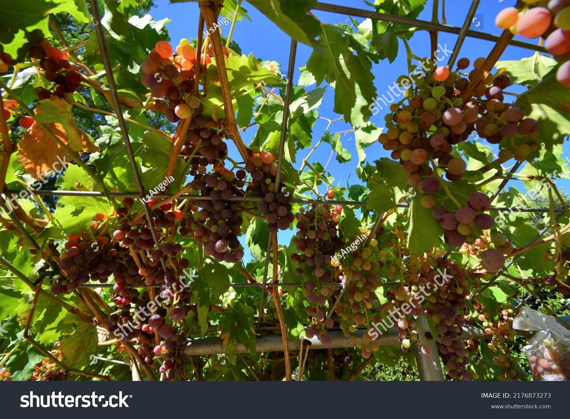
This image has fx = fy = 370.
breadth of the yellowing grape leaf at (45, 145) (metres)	0.118
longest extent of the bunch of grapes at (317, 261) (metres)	0.291
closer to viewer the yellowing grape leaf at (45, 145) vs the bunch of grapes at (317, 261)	yellowing grape leaf
